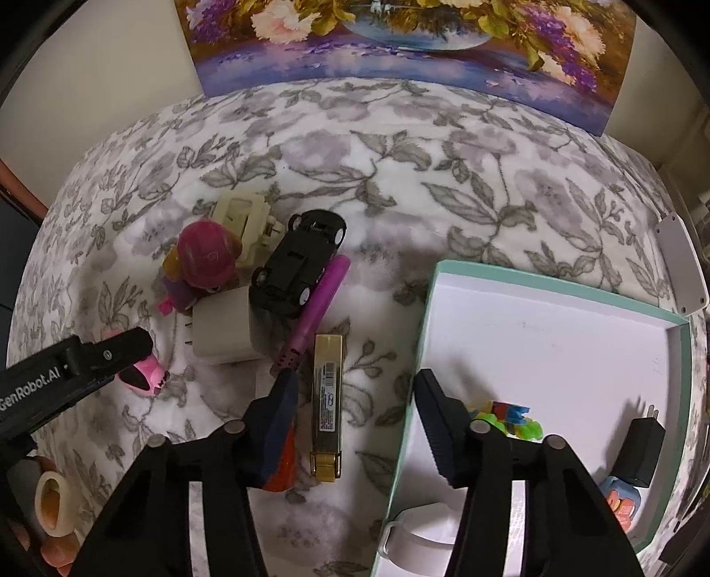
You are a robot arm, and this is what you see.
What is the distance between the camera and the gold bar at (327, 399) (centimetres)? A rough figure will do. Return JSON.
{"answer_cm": 13}
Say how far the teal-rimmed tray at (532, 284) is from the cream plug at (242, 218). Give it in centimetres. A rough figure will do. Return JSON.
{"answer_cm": 19}
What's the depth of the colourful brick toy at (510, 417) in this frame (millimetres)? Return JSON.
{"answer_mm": 103}
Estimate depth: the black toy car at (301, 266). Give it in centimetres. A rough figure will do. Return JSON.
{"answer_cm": 15}
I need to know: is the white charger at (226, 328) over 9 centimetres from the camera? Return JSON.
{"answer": true}
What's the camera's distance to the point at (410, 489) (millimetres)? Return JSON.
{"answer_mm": 128}
